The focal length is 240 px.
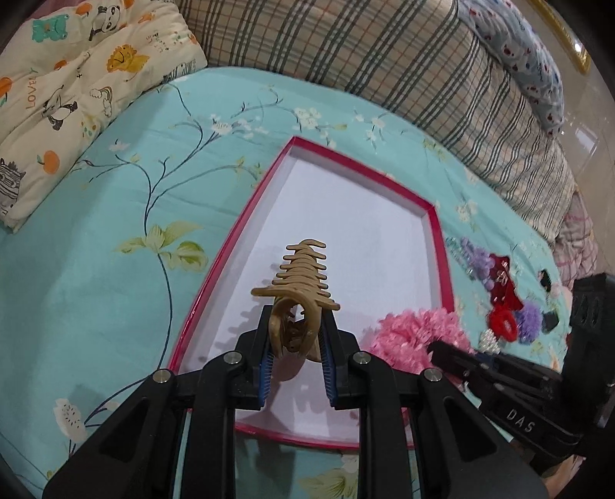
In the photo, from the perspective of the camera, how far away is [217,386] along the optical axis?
0.06 meters

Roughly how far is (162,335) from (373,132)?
388 mm

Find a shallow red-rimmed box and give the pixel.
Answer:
(246, 227)

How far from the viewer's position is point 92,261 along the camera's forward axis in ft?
0.44

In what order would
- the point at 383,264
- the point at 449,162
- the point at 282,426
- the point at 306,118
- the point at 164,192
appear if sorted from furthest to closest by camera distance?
the point at 449,162
the point at 306,118
the point at 383,264
the point at 164,192
the point at 282,426

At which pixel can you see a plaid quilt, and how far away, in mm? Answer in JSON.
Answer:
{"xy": [384, 58], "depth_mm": 296}

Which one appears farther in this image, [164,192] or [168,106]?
[168,106]

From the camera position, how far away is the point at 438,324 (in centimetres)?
15.1

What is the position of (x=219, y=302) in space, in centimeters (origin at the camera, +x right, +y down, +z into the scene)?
(-5.3, 3.5, 15.7)

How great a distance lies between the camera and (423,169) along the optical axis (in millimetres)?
343

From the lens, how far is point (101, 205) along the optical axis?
0.518 ft

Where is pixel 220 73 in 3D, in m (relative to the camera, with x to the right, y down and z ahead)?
(-0.128, -0.306, 0.306)

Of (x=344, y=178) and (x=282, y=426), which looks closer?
(x=282, y=426)

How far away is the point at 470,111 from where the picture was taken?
0.33m

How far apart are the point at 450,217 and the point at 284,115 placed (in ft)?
1.01

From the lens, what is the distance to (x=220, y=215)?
19.7cm

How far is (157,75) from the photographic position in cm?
23.9

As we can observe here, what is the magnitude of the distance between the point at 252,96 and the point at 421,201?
0.28 metres
